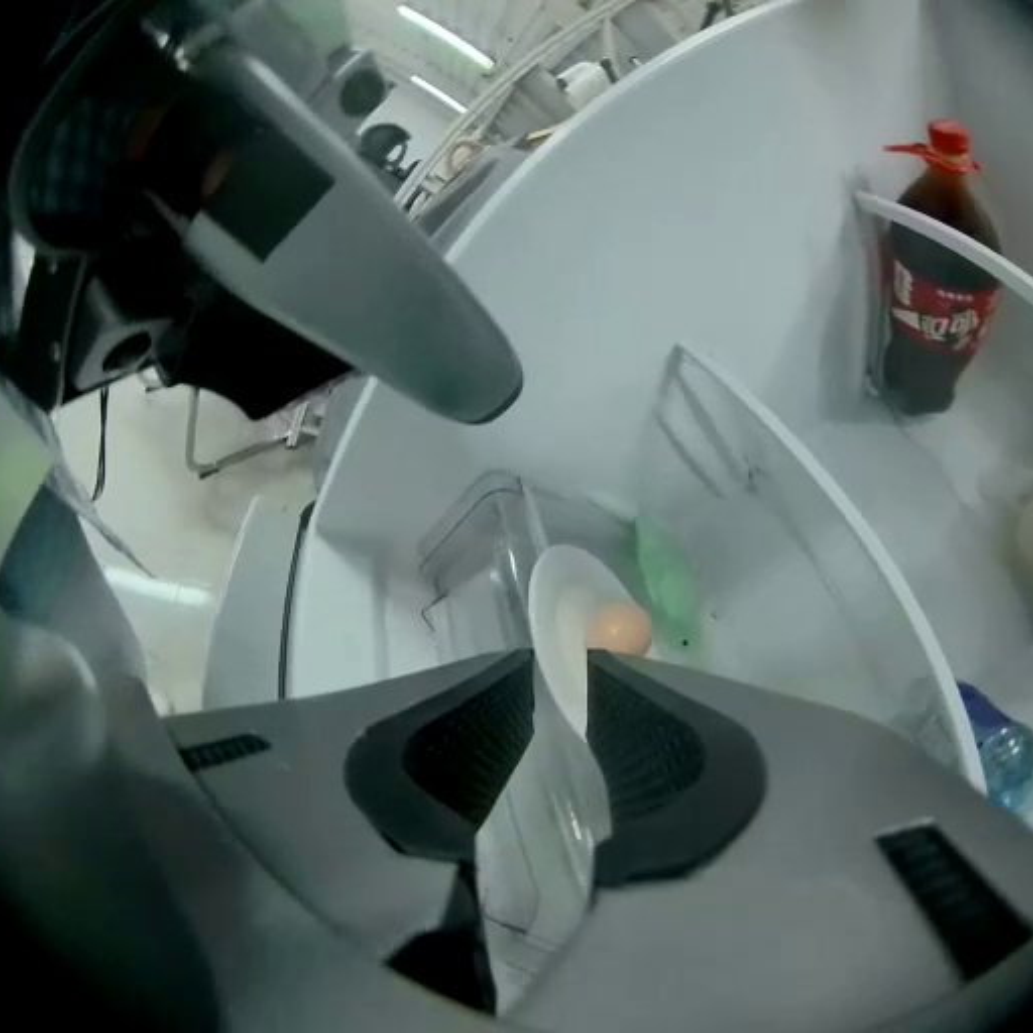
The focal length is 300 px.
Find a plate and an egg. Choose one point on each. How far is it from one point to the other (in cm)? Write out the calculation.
Plate: at (561, 596), depth ≈ 20.1 cm
Egg: at (616, 630), depth ≈ 17.8 cm
Gap in the image plane ≈ 3.6 cm
Depth gap = 20.1 - 17.8 = 2.3 cm
Total distance = sqrt(gap in the image plane^2 + depth gap^2) = sqrt(3.6^2 + 2.3^2) = 4.3 cm
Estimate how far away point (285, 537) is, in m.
0.250
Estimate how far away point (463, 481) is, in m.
0.247
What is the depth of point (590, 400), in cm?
22.1
